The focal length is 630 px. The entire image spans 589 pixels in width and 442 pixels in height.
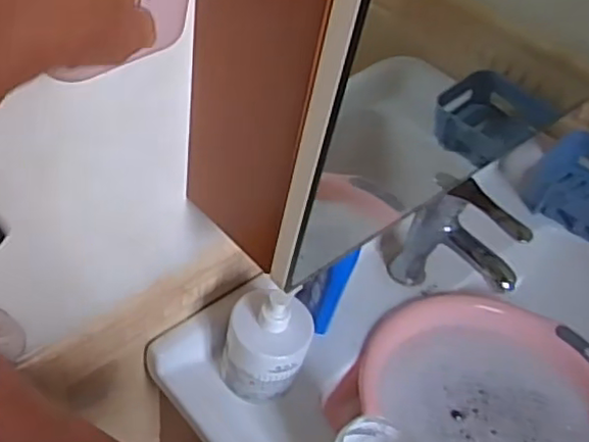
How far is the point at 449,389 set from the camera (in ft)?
2.815

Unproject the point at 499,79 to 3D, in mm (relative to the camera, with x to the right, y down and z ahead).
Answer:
(325, -235, 1180)

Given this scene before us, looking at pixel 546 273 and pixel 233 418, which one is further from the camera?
pixel 546 273

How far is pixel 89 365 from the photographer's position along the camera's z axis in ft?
2.039

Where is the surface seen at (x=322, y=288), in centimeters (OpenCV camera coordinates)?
(2.5, 7.9, 75.6)

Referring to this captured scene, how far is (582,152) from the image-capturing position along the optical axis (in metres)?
1.121

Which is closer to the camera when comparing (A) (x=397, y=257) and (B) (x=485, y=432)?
(B) (x=485, y=432)

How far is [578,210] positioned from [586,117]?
18.3 centimetres

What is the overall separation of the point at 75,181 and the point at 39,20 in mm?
400

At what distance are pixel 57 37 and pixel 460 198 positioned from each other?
653mm

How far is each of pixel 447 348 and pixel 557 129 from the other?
418mm

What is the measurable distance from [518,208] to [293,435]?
0.558 m

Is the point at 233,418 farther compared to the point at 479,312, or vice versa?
the point at 479,312

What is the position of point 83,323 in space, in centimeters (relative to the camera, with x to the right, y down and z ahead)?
(-21.5, 10.4, 60.8)

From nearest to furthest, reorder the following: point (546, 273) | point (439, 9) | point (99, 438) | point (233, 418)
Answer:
point (99, 438) < point (233, 418) < point (546, 273) < point (439, 9)

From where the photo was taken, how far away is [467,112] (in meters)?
1.231

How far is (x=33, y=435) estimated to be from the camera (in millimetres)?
399

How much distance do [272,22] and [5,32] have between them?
294 mm

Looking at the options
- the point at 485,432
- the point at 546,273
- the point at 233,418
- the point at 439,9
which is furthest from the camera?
the point at 439,9

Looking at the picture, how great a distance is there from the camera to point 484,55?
3.981 ft

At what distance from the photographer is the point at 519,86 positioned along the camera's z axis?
1.168m

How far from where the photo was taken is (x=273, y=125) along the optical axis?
515mm

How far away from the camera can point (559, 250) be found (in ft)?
3.507
